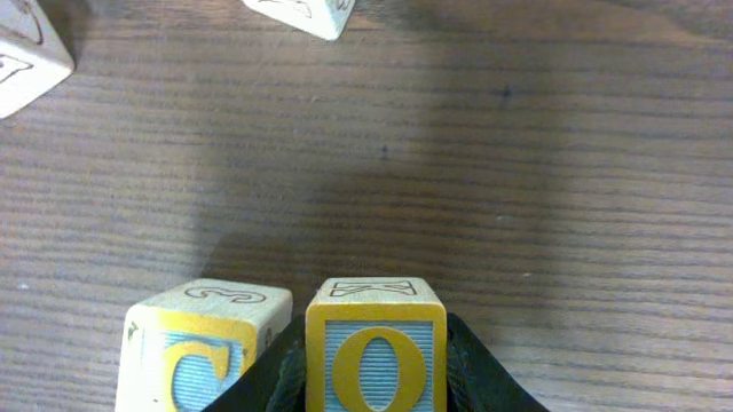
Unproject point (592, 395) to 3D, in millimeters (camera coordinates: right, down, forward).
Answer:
(64, 54, 106)

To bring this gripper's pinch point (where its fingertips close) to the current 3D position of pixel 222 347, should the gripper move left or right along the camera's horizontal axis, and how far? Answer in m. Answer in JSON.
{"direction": "left", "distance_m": 0.031}

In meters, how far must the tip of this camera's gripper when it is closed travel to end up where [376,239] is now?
0.03

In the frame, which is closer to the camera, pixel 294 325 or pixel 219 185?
pixel 294 325

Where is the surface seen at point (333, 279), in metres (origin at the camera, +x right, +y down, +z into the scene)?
(-0.010, 0.020, 0.104)

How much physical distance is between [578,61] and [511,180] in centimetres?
3.9

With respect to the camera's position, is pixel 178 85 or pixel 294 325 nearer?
pixel 294 325

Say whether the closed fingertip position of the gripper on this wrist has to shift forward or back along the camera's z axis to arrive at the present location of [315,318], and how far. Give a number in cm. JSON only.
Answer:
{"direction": "back", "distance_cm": 2.2}

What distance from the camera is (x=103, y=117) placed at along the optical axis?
11.1 cm

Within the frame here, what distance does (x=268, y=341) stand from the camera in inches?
3.51

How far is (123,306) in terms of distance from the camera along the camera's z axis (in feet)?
0.37

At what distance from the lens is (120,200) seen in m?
0.11

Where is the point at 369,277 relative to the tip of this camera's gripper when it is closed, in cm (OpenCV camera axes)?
(0.1, -1.4, 0.9)

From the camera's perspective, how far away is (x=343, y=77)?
0.11 metres

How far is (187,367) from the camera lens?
0.267 ft

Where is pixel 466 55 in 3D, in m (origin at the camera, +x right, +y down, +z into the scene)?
(0.028, -0.043, 0.106)

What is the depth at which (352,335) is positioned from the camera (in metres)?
0.07

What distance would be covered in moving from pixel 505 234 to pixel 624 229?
1.33 inches

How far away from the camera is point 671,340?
10.5 centimetres

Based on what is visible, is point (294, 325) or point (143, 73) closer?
point (294, 325)

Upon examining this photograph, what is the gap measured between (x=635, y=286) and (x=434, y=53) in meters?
0.09

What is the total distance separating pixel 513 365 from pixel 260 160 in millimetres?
95

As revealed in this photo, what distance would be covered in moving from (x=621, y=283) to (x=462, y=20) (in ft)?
0.29

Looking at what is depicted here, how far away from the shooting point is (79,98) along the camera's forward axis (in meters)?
0.11

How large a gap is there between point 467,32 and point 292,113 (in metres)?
0.06
